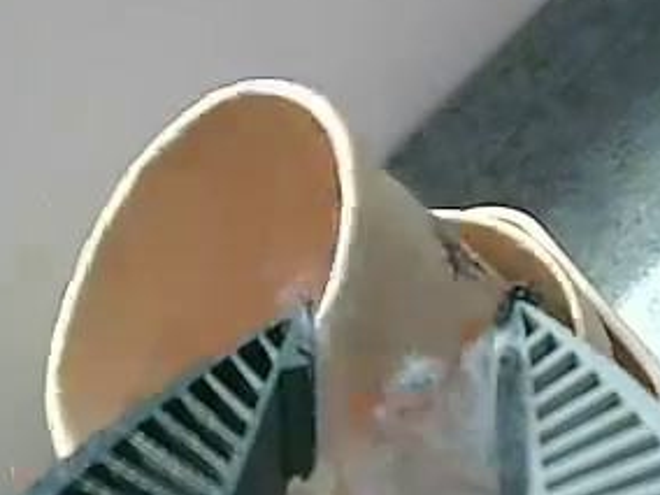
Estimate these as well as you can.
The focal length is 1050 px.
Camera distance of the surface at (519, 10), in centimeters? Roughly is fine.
Approximately 50 cm.
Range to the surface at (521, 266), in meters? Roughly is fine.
It's about 0.20 m away.
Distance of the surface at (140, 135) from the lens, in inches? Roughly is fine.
Roughly 16 in.
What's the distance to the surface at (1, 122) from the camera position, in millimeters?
The camera is 367 mm from the surface at (1, 122).
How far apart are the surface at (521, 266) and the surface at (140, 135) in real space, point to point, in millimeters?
Looks like 235 mm.
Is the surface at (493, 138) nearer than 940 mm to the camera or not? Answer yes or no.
yes
